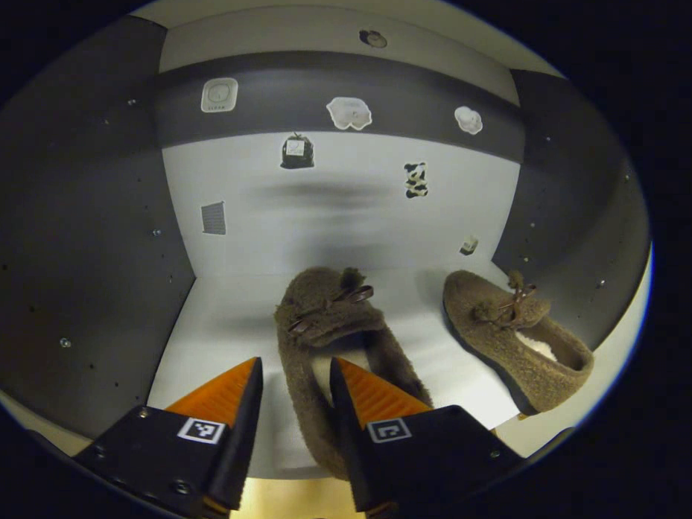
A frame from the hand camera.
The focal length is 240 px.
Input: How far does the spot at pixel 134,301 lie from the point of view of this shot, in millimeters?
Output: 134 mm
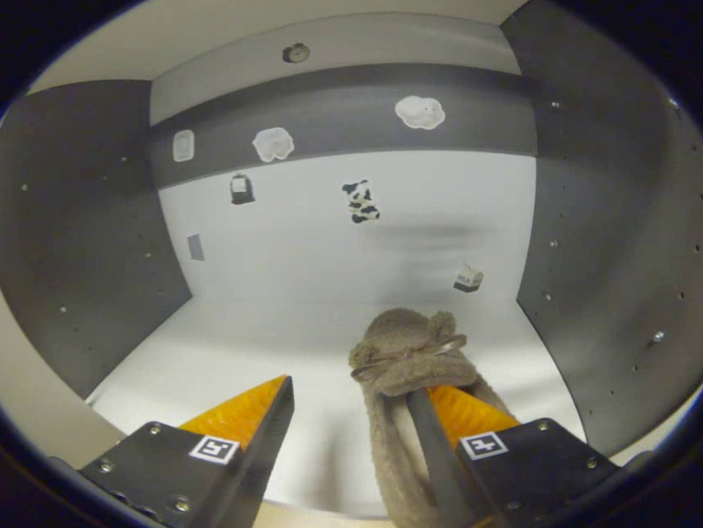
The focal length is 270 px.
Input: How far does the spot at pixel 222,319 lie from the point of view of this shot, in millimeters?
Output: 327 mm
